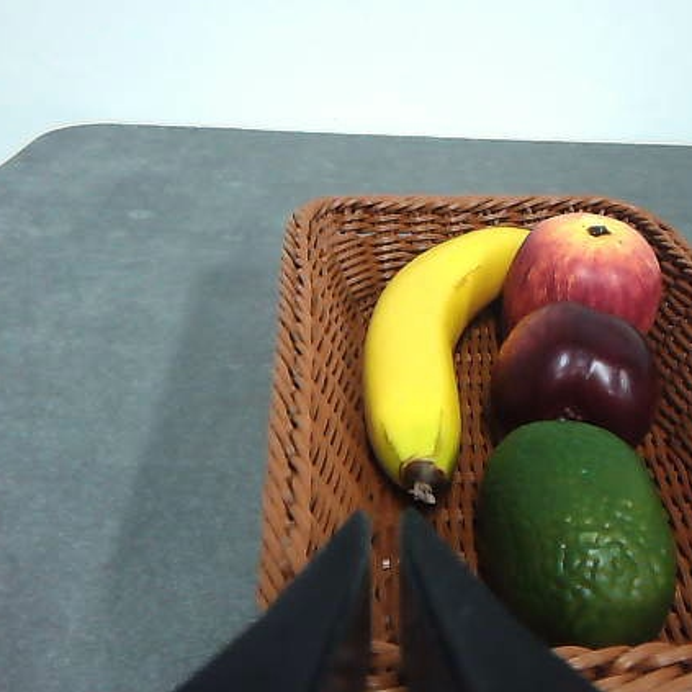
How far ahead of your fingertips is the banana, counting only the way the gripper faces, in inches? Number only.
8.6
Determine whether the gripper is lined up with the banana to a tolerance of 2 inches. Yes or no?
Yes.
